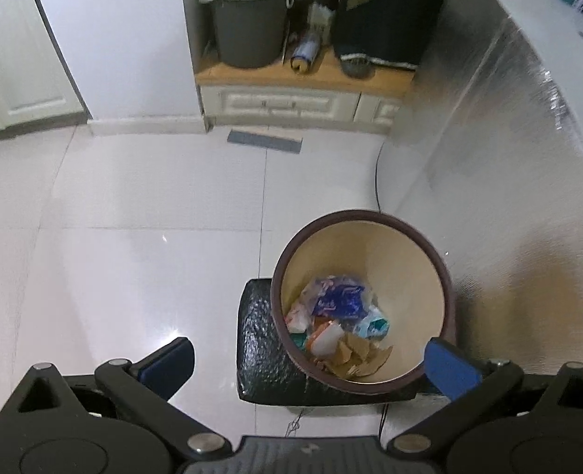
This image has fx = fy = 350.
**Please compare the spot at x=89, y=175 and the spot at x=429, y=441 and say which is nearer to the camera.**
spot at x=429, y=441

**How far away from the viewer does the spot at x=208, y=336 sit (inches)? Leave out the unit.**
33.9

**How far away from the viewer does the spot at x=232, y=149 sit (inches)? Leave out the unit.**
43.2

**Tell me how far into the scene the spot at x=37, y=269 sits, measured from the camera. Give it in inches. Leave out the unit.**
35.4

**Depth reading at the spot at x=54, y=117 (inches)? Leave out the unit.**
42.0

